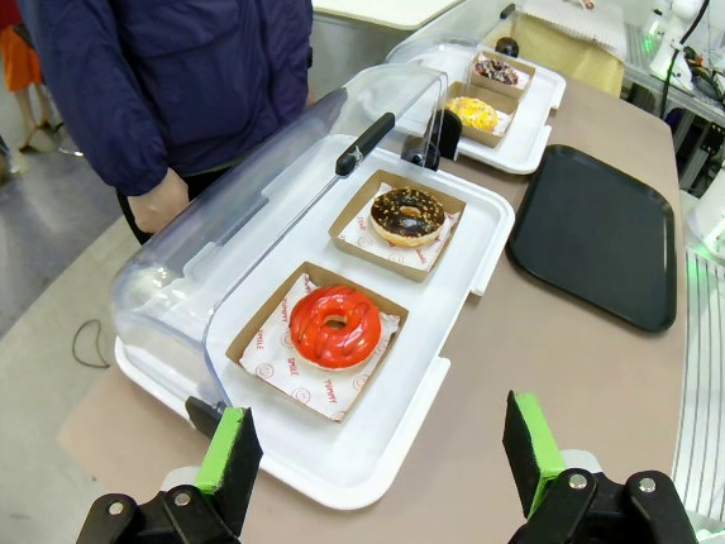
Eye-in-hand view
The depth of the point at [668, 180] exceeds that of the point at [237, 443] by 63.9 cm.
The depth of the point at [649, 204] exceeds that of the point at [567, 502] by 60.4 cm.
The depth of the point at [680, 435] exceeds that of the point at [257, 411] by 14.4 cm.
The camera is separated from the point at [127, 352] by 42.3 cm.
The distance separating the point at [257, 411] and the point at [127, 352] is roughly 15.1 cm.
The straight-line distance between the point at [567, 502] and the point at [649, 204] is 77.7 cm.
